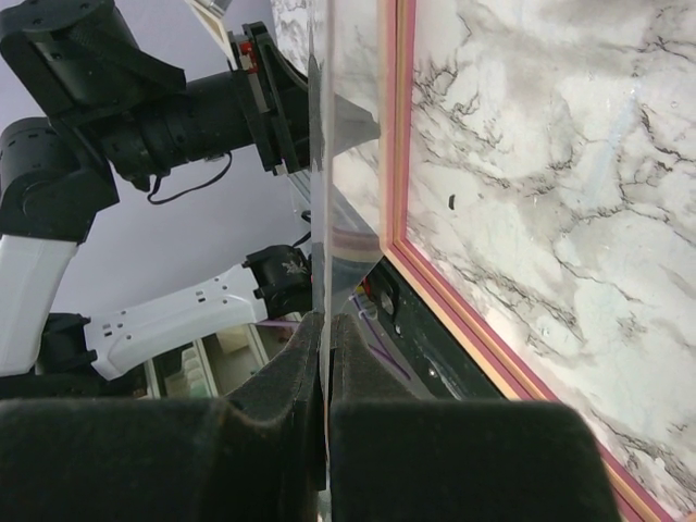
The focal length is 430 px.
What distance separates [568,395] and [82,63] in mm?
378

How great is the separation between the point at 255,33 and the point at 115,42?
0.094 metres

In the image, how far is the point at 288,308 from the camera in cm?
53.4

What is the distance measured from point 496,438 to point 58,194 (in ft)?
1.136

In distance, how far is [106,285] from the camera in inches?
29.83

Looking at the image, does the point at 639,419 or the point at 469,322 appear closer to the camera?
the point at 639,419

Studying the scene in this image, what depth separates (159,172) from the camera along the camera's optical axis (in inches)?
12.74

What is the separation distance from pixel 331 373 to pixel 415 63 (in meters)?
0.291

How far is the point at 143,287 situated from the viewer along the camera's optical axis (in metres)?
0.798

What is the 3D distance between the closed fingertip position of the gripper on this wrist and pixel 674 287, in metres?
0.165

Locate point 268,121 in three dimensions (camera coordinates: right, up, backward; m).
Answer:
(-0.062, 0.106, -0.319)

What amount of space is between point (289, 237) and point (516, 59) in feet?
2.296

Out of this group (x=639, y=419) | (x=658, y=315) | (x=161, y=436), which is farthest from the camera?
(x=639, y=419)

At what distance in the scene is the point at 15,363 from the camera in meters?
0.390

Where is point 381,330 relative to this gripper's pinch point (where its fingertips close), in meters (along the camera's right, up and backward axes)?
(0.050, -0.077, -0.470)

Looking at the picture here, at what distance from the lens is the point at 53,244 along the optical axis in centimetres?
32.3

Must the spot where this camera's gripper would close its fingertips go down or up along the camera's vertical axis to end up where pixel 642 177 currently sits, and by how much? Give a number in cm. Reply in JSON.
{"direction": "up", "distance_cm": 5.9}

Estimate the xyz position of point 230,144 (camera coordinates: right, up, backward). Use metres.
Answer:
(-0.092, 0.091, -0.325)

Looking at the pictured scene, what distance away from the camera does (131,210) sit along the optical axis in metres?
0.705

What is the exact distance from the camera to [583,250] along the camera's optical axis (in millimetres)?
238

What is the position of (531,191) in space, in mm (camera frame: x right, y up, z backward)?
(110, 43, -258)

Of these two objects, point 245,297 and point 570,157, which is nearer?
point 570,157

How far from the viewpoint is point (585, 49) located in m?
0.195

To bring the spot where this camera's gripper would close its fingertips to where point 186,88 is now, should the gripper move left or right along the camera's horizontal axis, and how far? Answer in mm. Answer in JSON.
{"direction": "left", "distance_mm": 113}

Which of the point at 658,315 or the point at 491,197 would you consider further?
the point at 491,197

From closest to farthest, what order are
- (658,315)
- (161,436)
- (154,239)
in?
(161,436)
(658,315)
(154,239)

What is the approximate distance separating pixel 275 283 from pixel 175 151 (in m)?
0.232
